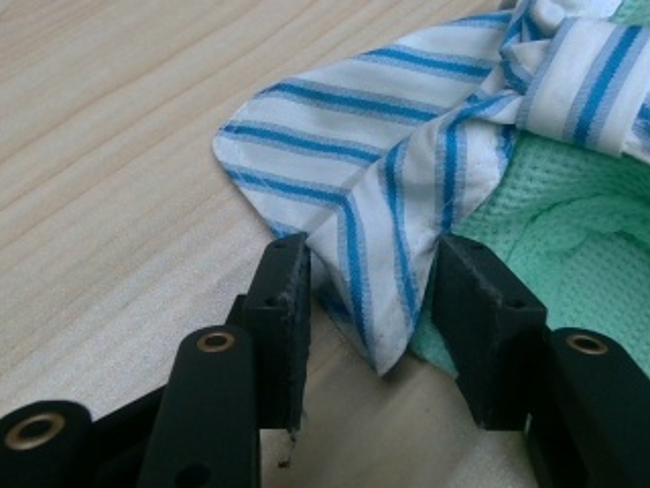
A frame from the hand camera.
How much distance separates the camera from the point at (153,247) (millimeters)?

121 mm

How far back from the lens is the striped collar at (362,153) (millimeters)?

128 mm

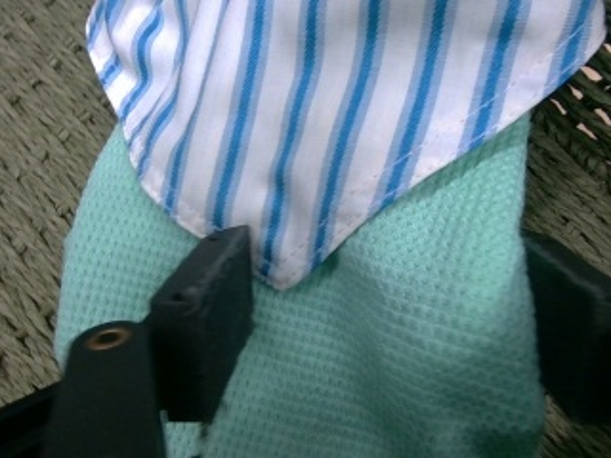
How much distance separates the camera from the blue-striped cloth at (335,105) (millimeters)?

85 mm

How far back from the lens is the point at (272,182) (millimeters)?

104 mm

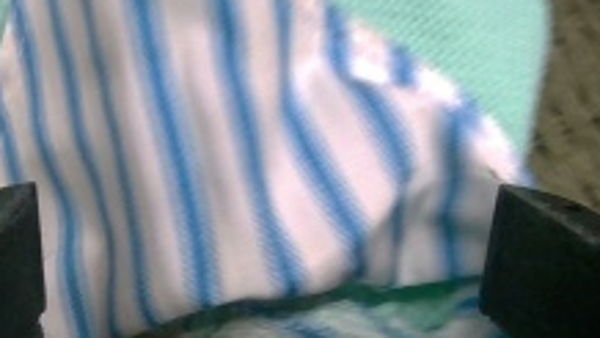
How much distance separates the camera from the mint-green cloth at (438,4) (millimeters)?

139 mm

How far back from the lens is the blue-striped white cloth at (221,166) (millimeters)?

111 mm

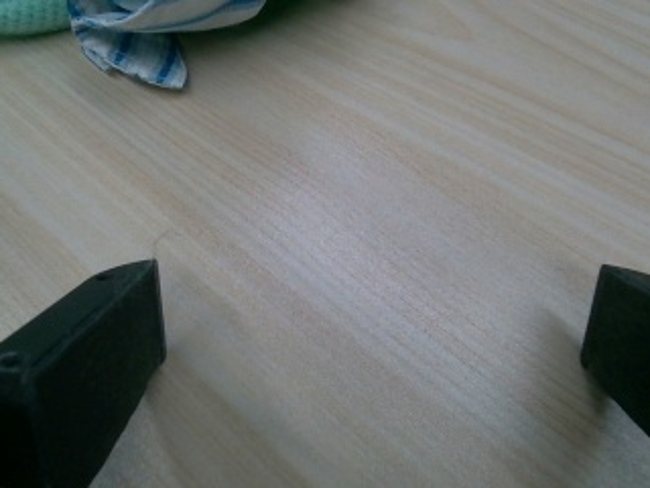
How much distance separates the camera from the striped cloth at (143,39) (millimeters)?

138 mm

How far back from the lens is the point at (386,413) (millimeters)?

92 mm

